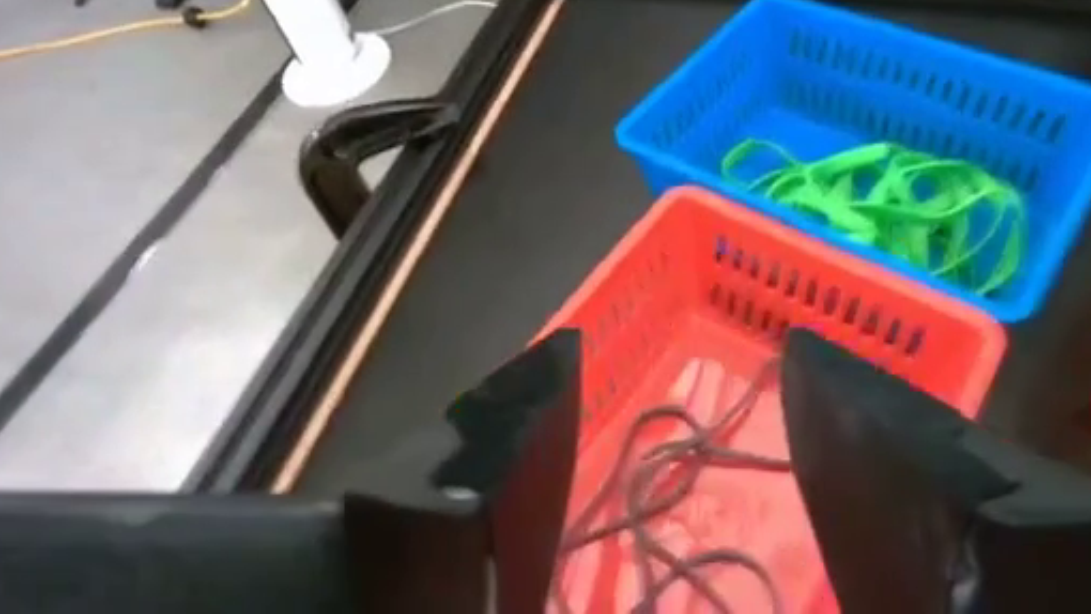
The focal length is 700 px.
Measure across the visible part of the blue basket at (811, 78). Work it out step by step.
Actual span ≈ 15.2 cm
Edge pixels: (683, 66), (1082, 215)
Span in the image = √((1082 - 683)² + (215 - 66)²) = 426 px
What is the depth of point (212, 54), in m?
1.974
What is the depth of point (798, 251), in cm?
22.4
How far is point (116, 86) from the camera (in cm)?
194.2
